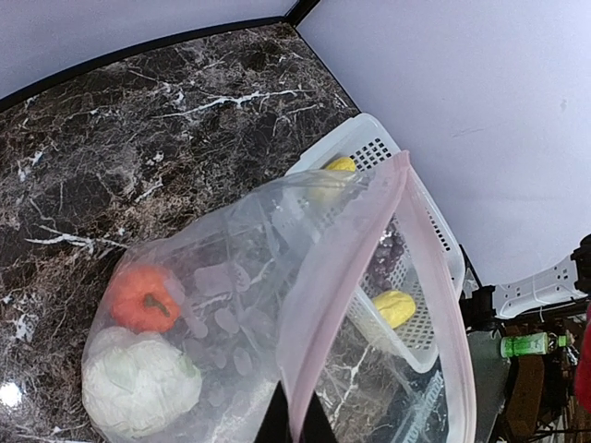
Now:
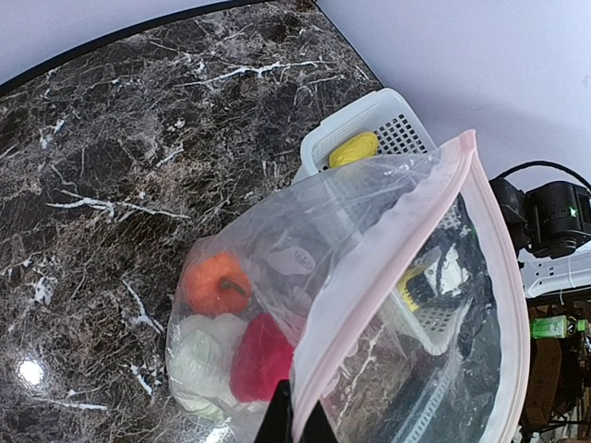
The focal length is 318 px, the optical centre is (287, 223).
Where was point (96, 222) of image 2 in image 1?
[76, 259]
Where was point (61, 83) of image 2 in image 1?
[39, 112]
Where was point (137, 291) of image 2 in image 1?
hidden
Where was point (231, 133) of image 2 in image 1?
[210, 166]
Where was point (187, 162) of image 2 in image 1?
[166, 198]
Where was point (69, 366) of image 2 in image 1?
[53, 404]
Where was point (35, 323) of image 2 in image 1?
[17, 360]
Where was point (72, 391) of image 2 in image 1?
[57, 428]
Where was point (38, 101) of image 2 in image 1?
[16, 130]
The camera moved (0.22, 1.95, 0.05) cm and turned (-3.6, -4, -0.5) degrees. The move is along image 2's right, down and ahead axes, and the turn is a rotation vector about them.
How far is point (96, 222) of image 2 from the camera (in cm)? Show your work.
Match in image 1: (76, 259)
Lens distortion: too large to triangulate
Depth ≈ 30.6 cm
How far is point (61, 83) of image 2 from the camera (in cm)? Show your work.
Match in image 1: (39, 112)
Lens distortion: too large to triangulate
Depth ≈ 30.7 cm
